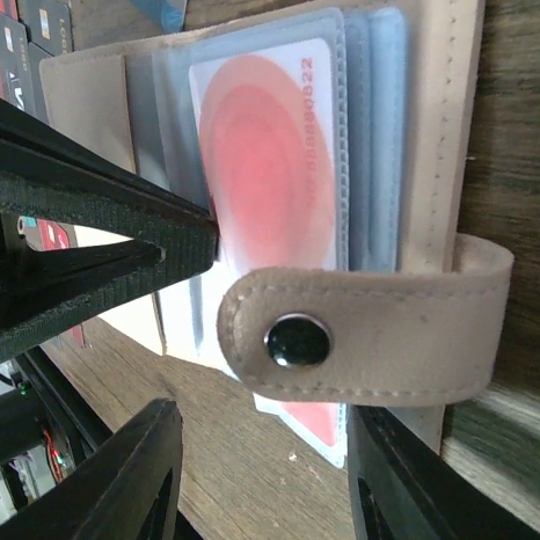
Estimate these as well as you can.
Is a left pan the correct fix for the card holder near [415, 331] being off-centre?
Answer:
No
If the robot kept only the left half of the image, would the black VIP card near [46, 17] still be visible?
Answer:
Yes
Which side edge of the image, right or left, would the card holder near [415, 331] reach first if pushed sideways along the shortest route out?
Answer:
Right
